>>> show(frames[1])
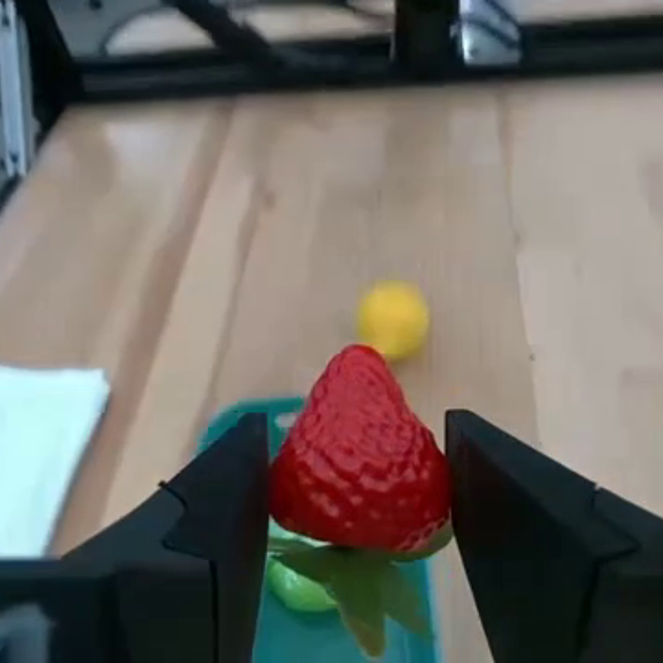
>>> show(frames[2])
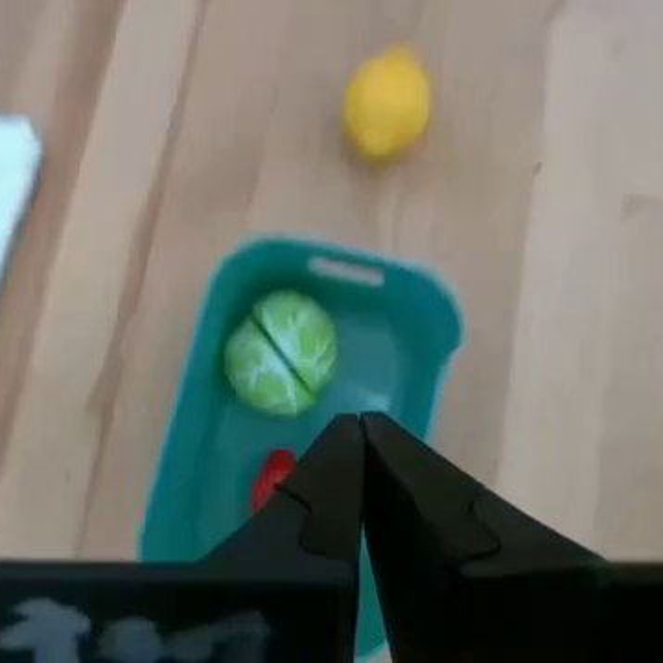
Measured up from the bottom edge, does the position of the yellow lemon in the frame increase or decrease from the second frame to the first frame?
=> decrease
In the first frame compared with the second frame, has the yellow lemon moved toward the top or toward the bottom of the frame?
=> toward the bottom
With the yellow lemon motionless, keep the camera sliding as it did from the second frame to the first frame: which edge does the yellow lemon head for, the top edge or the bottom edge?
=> the bottom edge
